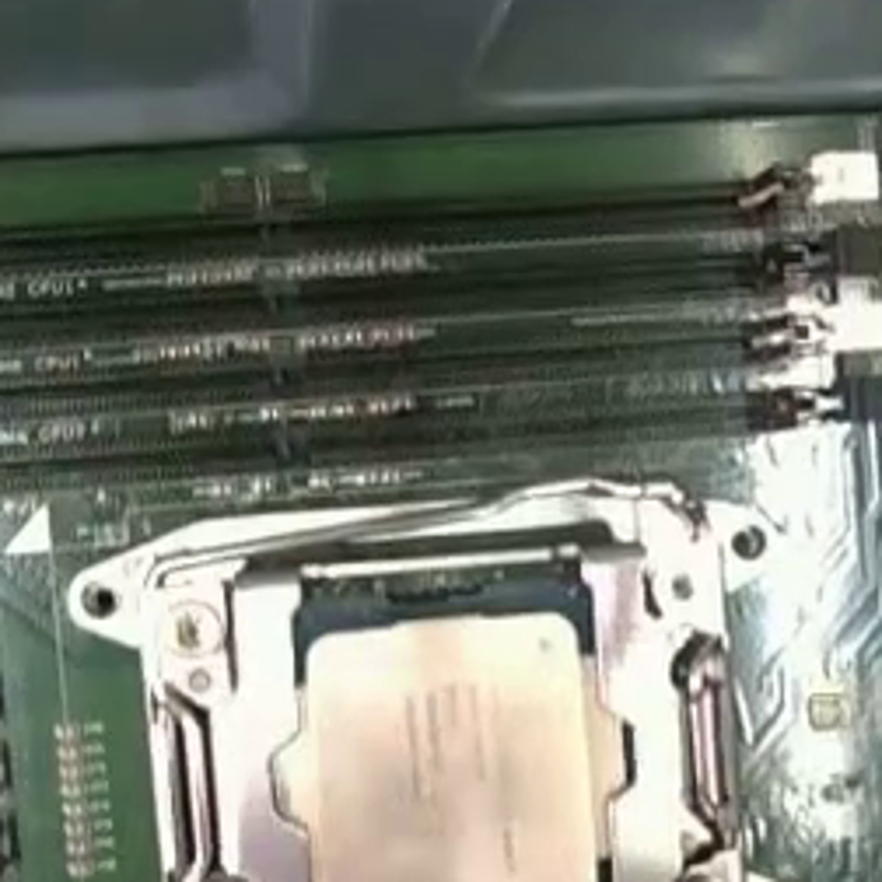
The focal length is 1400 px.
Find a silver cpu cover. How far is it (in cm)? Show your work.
Position in the image: (439, 719)
Endpoints: (158, 792), (725, 732)
Apparent span = √((725 - 158)² + (792 - 732)²) = 570 px
Actual span ≈ 8.1 cm
Depth = focal length · actual span / apparent span = 1400 · 8.1 / 570 = 19.9 cm
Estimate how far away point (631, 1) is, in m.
0.16
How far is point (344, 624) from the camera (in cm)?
19.4
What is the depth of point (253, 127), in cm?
19.5
